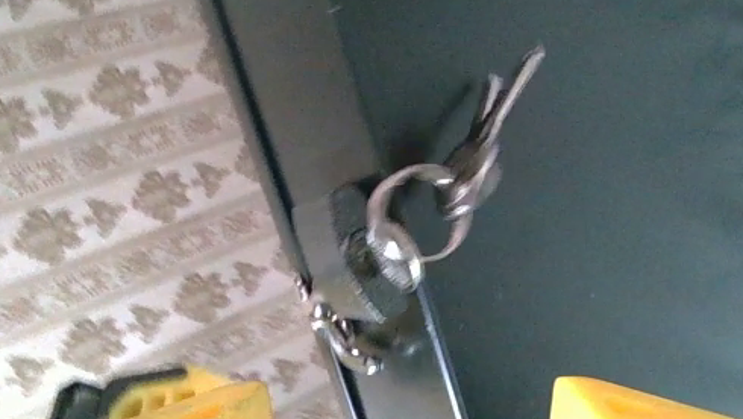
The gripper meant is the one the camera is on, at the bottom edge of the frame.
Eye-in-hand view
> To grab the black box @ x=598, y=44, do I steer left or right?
right
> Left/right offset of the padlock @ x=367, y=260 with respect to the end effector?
left 0.9 cm
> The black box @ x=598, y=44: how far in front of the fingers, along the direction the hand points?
approximately 10.1 cm
